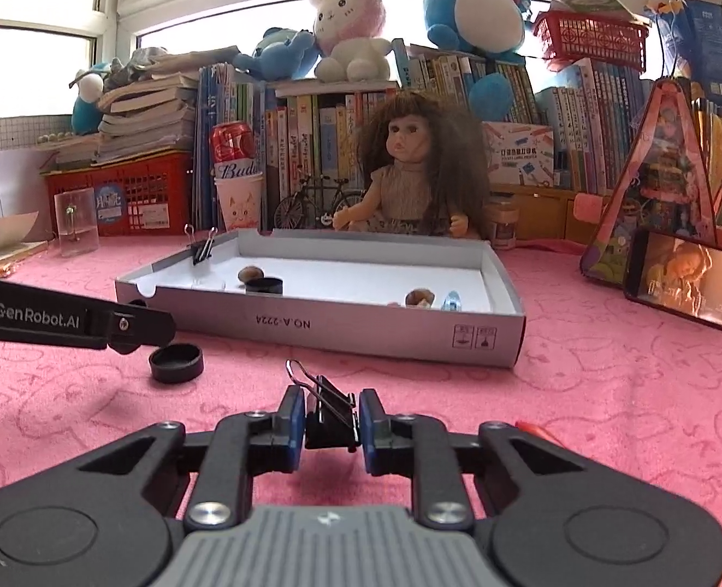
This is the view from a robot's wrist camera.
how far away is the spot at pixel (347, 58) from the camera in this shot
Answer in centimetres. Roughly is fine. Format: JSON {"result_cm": 64}
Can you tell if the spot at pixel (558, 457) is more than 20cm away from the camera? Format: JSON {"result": false}
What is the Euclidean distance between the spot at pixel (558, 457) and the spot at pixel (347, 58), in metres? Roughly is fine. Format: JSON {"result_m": 0.73}
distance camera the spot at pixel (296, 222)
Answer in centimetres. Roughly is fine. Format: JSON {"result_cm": 65}
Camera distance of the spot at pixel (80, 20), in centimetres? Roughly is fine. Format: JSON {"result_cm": 66}
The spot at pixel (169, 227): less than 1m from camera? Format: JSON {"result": true}
